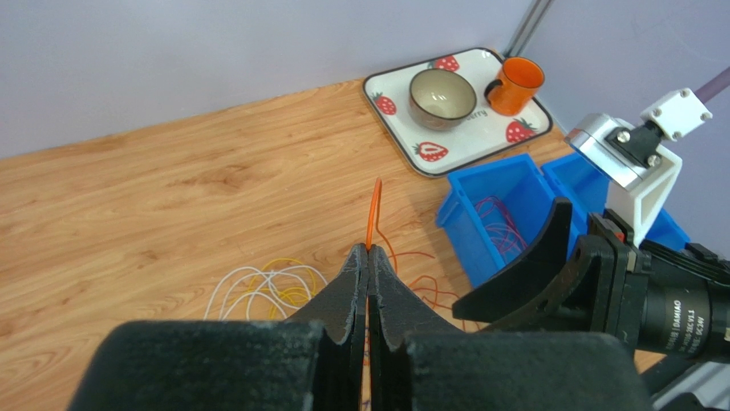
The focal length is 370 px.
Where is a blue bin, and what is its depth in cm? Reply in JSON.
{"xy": [508, 178], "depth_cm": 61.8}
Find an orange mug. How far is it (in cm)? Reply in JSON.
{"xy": [518, 81], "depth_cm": 75.6}
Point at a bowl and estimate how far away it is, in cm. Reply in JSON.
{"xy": [442, 99], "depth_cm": 73.4}
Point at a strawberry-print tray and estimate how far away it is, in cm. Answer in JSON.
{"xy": [439, 152], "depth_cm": 70.9}
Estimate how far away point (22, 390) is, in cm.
44.4
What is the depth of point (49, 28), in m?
0.455
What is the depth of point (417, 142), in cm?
71.1
